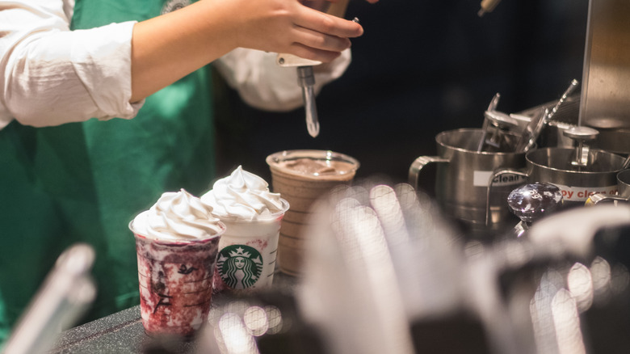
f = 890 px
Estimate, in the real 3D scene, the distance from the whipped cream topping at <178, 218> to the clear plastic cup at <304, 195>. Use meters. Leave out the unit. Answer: 0.188
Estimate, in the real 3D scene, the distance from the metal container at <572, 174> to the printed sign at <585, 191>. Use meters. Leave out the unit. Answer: 0.024
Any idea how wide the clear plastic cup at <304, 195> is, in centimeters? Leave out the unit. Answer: 9.0
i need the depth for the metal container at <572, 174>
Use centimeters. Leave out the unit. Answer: 98.9
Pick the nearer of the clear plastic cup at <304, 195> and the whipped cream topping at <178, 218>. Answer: whipped cream topping
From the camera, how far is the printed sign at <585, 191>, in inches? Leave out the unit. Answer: 38.9
